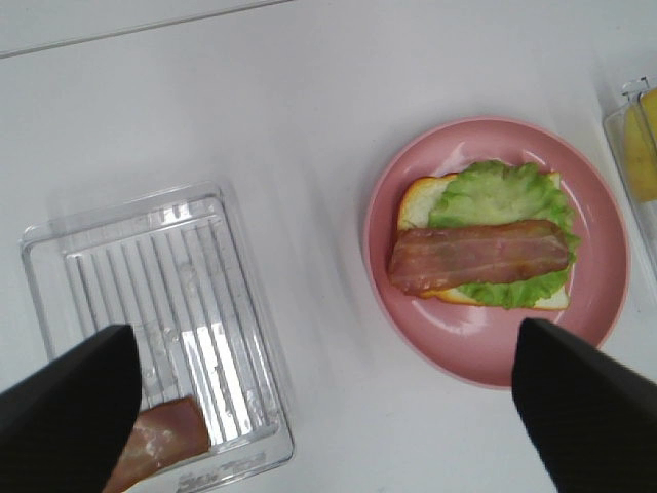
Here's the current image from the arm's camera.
**Question:** If the arm jogs its gripper a bit to the left in the camera image, does that move it toward or away from the bacon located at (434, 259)?
**Answer:** away from

**Question:** Someone directly behind the camera, looking where it looks, wants to face the bacon. Should they turn right or left?
**Answer:** right

**Question:** If this photo were mirrored side-to-side, on which side of centre would the pink plate located at (466, 339) be: left or right?
**Answer:** left

